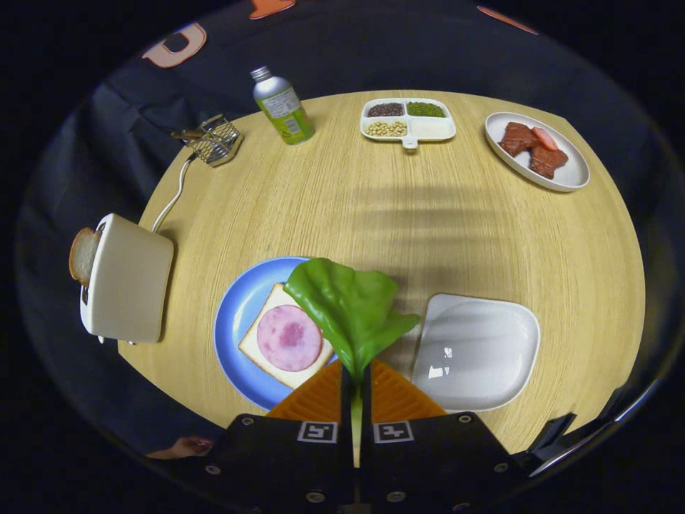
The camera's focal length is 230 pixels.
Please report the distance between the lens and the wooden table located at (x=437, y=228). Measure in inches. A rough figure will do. It's roughly 10 inches from the lens.
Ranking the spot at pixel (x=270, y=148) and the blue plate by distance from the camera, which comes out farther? That's the spot at pixel (x=270, y=148).
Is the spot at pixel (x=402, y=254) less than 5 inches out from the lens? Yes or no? No
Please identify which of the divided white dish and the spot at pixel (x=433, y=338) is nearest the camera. The spot at pixel (x=433, y=338) is closest.
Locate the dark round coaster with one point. I can't answer that: there isn't a dark round coaster in the photo.
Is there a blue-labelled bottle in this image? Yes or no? No
